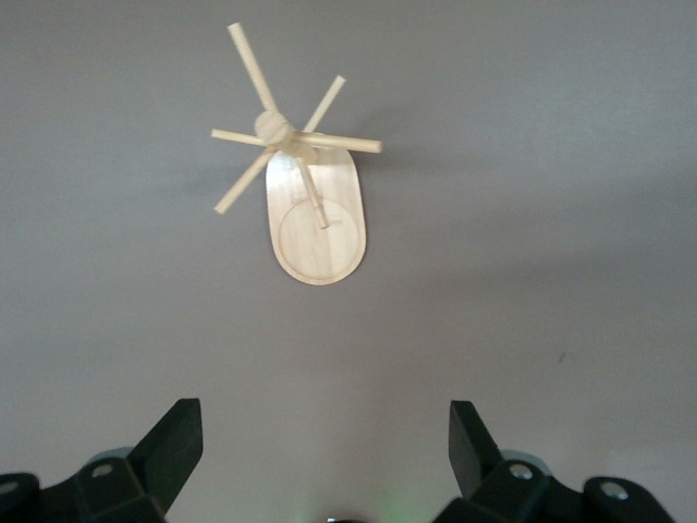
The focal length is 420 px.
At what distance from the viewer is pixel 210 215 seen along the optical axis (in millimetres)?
614

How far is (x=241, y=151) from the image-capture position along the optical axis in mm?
600

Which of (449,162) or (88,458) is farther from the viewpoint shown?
(88,458)

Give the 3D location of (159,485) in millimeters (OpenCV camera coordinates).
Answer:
(-55, 63, 119)

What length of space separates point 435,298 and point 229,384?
346 millimetres

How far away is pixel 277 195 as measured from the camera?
599 mm

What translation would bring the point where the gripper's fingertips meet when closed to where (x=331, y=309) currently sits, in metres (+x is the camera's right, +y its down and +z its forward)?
(-0.020, 0.004, 0.476)

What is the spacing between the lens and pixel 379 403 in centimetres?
66.7

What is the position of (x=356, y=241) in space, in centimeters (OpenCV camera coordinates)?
(0.7, -3.6, 60.5)

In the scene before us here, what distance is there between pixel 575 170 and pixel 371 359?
1.348 feet

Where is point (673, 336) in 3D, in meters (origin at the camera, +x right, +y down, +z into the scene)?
(0.504, 0.110, 0.655)

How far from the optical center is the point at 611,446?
0.69 meters

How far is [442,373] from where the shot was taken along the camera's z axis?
660 millimetres

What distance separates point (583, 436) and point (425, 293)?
1.176ft

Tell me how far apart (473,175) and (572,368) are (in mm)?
344

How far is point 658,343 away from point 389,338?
1.392 ft

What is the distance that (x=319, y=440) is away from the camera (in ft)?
2.22

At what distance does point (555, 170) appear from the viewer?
610mm

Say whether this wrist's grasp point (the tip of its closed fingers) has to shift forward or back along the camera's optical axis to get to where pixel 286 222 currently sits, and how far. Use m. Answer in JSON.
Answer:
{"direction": "forward", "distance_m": 0.434}

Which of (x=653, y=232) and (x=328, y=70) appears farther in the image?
(x=653, y=232)

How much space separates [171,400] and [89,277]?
22.6 cm

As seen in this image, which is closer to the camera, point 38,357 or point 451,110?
point 451,110

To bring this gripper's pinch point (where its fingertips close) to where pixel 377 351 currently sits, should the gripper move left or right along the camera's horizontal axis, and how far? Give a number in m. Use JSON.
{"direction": "right", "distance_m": 0.050}

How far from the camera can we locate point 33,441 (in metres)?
0.67

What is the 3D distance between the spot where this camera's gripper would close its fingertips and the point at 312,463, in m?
0.58
